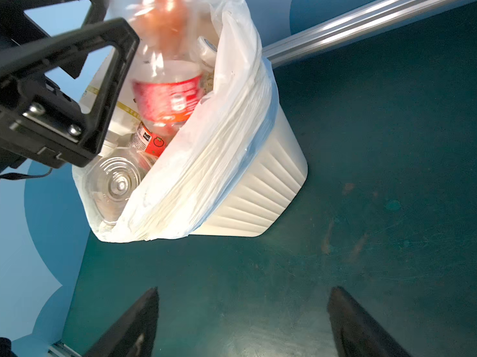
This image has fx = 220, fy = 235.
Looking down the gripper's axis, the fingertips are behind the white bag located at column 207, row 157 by 113 mm.
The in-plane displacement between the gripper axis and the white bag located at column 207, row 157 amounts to 28 mm to the left and 23 mm up.
